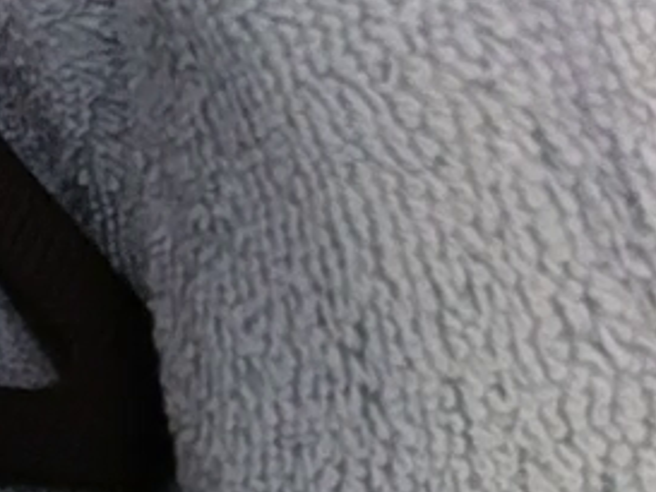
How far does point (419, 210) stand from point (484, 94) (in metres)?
0.01

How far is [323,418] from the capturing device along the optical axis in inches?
2.79

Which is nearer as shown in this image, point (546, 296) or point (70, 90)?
point (546, 296)

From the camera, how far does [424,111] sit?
7.0cm

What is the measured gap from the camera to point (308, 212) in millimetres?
74

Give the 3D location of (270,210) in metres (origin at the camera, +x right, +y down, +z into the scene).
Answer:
(-0.005, -0.003, 0.076)

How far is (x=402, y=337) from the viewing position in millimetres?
69

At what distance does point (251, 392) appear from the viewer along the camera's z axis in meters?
0.07

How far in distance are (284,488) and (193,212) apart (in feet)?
0.09

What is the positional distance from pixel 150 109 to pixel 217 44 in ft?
0.04

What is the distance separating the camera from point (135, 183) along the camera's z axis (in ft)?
0.27

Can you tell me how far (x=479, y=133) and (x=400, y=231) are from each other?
0.036 feet

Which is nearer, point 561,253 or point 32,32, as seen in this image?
point 561,253

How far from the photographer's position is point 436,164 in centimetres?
6.9

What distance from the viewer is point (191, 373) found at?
7.6cm

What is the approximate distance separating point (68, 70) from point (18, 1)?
11 mm

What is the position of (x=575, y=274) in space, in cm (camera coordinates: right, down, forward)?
(2.0, 0.2, 6.6)

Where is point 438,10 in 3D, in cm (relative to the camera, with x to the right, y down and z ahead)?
(1.0, -2.1, 7.0)

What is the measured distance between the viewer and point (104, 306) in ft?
0.26
